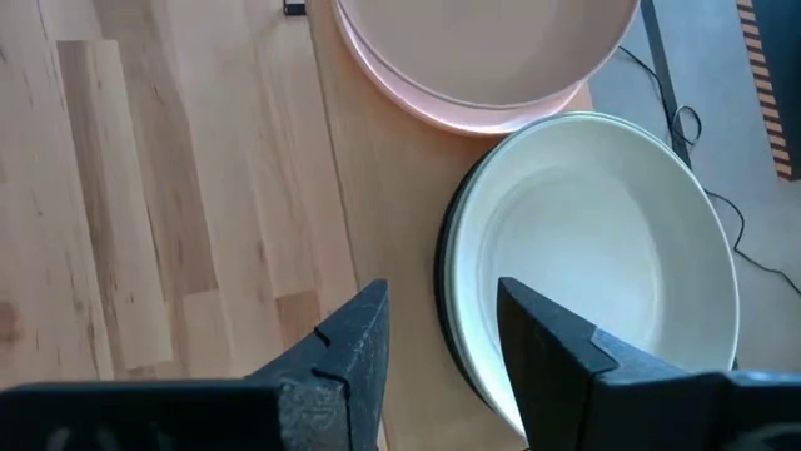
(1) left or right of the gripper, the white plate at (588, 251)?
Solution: Right, judging by the image.
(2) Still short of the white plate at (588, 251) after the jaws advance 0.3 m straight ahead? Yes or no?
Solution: No
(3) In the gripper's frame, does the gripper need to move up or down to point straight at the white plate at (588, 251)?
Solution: Go down.
